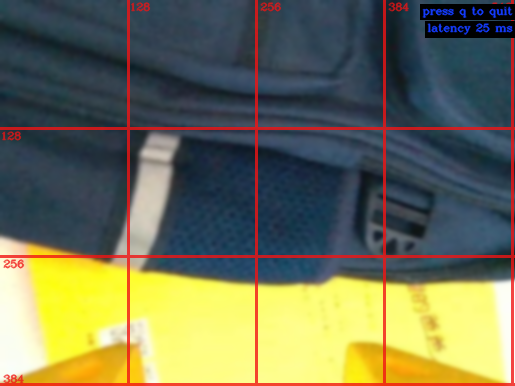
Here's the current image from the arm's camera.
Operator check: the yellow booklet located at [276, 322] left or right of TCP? right
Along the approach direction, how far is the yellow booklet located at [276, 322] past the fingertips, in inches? 4.1 inches
